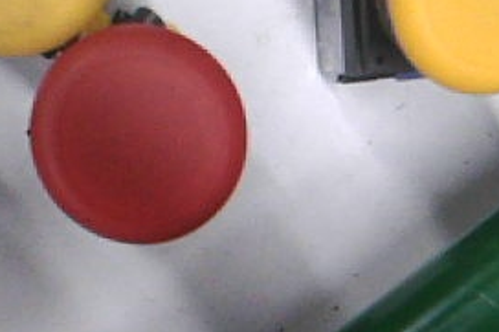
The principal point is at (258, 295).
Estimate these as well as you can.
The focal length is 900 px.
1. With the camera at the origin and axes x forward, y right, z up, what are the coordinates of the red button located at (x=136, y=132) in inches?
6.2, -0.8, 1.1
